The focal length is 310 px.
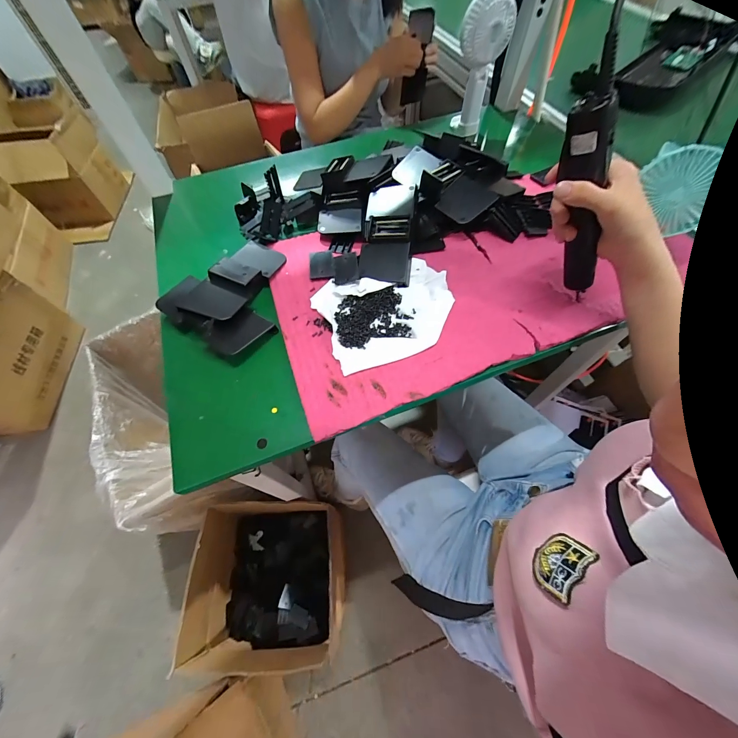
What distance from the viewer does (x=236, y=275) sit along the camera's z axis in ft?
1.40

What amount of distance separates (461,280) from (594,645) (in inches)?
15.35

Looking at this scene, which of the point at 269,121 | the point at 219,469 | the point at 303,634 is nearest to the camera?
the point at 219,469

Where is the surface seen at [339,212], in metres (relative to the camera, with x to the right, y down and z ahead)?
(-0.047, -0.251, 0.502)

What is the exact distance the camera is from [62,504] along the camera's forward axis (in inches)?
41.40

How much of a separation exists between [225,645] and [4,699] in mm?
621

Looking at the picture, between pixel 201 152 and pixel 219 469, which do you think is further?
pixel 201 152

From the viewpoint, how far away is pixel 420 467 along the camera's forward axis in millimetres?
603

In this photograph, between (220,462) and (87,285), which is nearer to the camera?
(220,462)

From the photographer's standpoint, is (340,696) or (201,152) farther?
(201,152)

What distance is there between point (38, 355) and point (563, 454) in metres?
1.74

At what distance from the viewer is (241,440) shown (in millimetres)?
358

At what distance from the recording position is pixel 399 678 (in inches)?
32.46

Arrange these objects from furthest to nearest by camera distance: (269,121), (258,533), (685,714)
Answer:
(269,121) > (258,533) > (685,714)

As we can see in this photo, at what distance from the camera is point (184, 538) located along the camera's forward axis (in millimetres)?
988

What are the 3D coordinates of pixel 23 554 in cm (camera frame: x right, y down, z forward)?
(-109.4, 58.6, 99.0)

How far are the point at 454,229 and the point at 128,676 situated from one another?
133.8 centimetres

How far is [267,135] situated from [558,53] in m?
1.34

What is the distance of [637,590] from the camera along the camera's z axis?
0.14 metres

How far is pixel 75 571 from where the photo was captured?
97.4cm

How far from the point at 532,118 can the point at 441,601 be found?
2.925 feet

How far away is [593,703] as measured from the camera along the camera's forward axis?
0.16 m

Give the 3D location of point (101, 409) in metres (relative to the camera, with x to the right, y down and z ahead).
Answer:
(-0.671, 0.103, 0.786)
